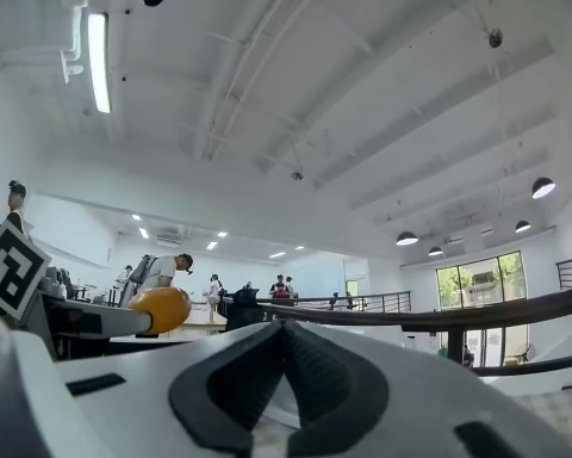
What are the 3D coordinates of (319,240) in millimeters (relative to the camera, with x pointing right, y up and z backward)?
(830, -275, -4321)

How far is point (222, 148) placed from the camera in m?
3.08

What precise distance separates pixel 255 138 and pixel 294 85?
3.874 feet

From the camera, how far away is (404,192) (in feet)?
13.72

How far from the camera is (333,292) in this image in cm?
555.3

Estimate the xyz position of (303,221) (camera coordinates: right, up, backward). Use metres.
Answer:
(0.405, 0.183, -4.172)

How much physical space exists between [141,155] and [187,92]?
4.817ft

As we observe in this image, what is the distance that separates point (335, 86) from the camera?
2102mm

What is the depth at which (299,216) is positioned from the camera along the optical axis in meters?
4.14

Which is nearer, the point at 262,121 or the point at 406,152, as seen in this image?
the point at 262,121

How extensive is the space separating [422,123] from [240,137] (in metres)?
3.17

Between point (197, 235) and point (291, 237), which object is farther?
point (197, 235)

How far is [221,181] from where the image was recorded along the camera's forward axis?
328.3 cm

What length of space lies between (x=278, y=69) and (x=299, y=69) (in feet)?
0.91

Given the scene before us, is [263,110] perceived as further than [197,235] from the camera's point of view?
No

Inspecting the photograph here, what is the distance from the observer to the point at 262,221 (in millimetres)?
3628

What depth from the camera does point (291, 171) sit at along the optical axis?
3.82 metres
